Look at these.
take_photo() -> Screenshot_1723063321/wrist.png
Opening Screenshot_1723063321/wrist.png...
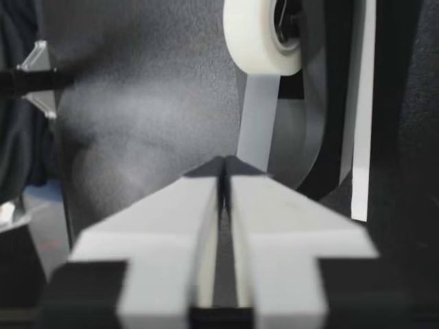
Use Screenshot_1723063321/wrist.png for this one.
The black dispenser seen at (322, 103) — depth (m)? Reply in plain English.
0.199 m or so.
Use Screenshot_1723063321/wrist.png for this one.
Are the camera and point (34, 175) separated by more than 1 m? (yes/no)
no
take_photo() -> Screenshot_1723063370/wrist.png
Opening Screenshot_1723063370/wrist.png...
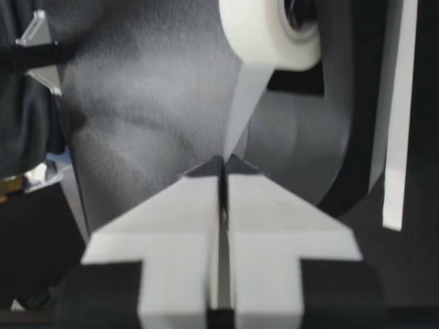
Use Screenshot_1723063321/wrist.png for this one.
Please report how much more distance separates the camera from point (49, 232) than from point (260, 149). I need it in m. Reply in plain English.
Looks like 1.724 m.
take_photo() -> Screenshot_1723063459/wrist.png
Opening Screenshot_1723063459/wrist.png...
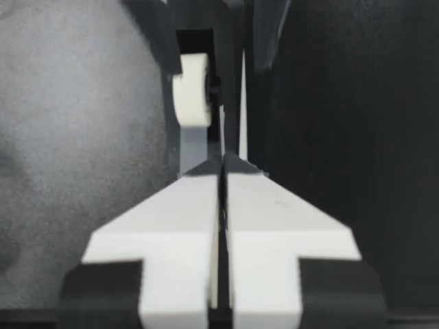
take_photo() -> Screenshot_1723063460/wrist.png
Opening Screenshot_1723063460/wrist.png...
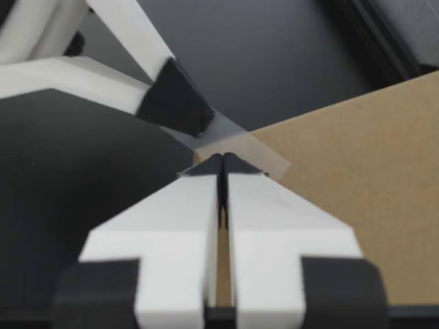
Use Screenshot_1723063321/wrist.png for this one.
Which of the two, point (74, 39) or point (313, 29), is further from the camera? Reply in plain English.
Point (74, 39) sits farther back.
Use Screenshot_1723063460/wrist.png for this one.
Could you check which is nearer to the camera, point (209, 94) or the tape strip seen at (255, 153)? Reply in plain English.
The tape strip seen at (255, 153) is closer.
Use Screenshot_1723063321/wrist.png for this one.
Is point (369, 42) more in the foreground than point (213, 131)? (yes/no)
yes
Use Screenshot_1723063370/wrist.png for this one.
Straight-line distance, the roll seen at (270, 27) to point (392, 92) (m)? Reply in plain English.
roughly 0.067 m
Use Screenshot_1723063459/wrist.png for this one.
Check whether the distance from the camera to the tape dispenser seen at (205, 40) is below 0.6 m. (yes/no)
yes
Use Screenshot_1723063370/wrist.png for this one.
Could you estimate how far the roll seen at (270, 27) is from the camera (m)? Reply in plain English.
Its depth is about 0.145 m.
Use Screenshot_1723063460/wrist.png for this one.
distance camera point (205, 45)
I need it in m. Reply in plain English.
0.332 m or so.
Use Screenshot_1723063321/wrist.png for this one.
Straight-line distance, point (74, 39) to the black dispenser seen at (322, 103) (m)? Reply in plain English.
Straight line: 0.265 m.
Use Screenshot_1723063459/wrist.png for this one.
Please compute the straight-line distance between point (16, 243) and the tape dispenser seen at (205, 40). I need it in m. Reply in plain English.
Around 0.244 m, point to point.
